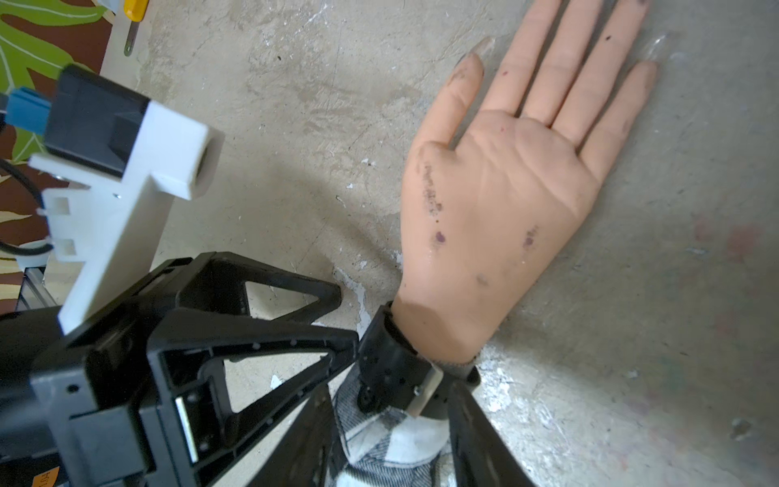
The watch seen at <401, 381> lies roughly 2.7 cm from the fingertips.
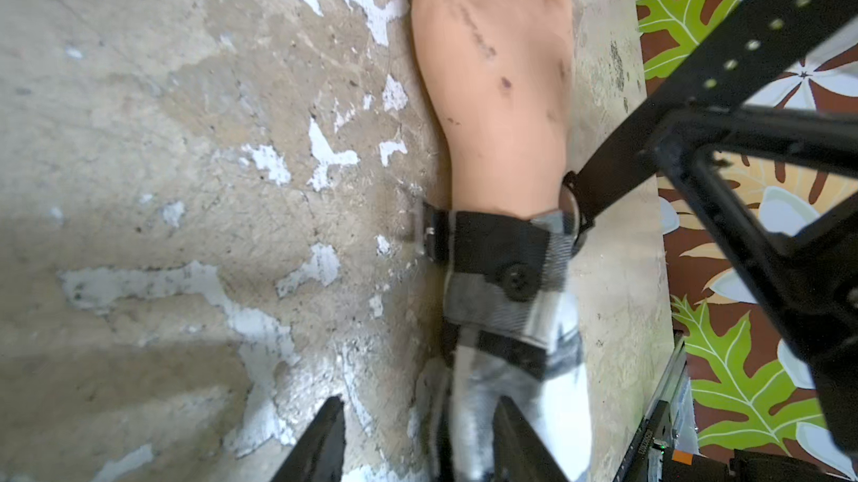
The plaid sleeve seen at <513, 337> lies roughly 5.2 cm from the fingertips.
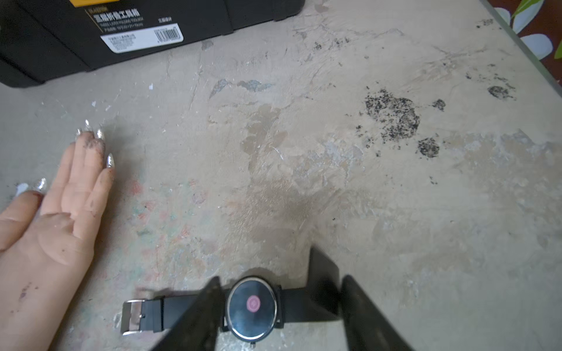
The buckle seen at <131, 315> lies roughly 14.9 cm from the fingertips.
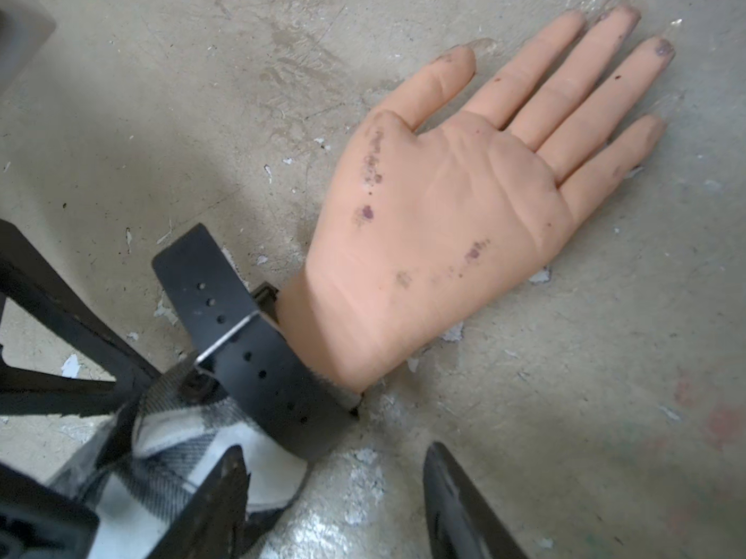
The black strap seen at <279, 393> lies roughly 2.3 cm from the fingertips.
